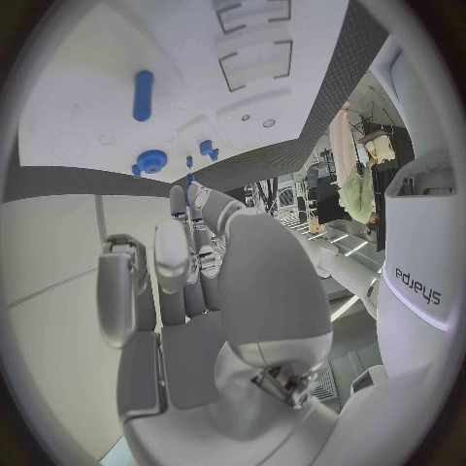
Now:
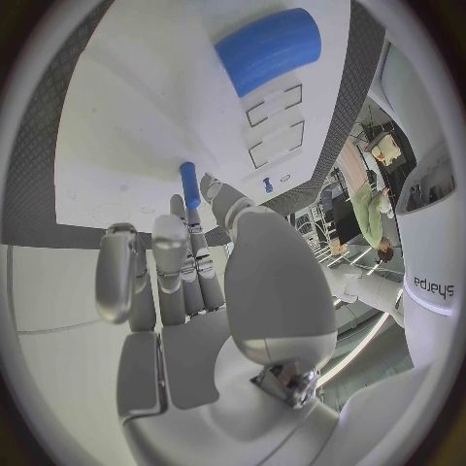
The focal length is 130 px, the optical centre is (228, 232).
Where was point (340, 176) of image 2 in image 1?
[329, 158]
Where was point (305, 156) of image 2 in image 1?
[292, 112]
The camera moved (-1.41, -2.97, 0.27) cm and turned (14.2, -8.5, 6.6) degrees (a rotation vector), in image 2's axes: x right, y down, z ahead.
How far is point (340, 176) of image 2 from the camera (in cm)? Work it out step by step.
In image 1: (329, 158)
Lens distortion: too large to triangulate
Depth: about 147.4 cm
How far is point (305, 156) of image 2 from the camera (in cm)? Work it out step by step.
In image 1: (292, 112)
Lens distortion: too large to triangulate
Depth: about 19.9 cm
